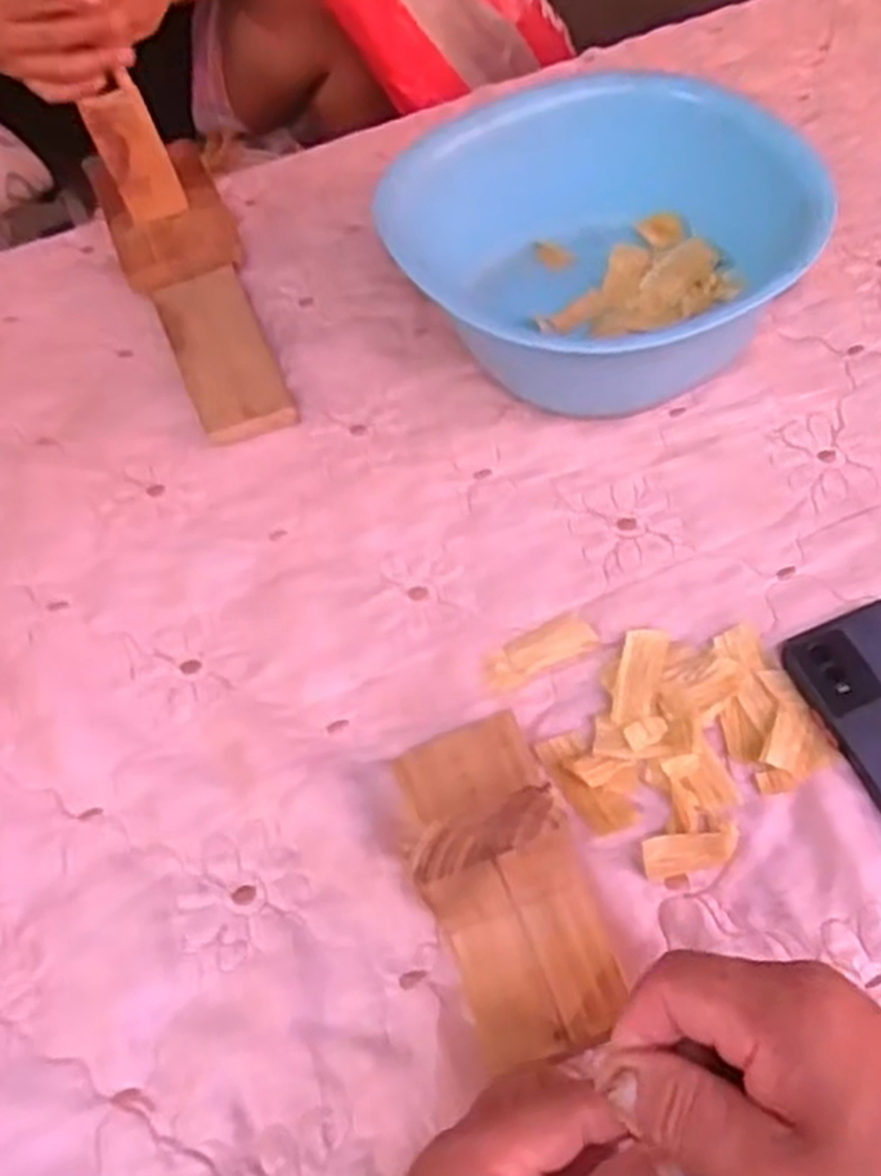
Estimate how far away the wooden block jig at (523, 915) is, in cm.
44.8
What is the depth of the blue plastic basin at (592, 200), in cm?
67.8
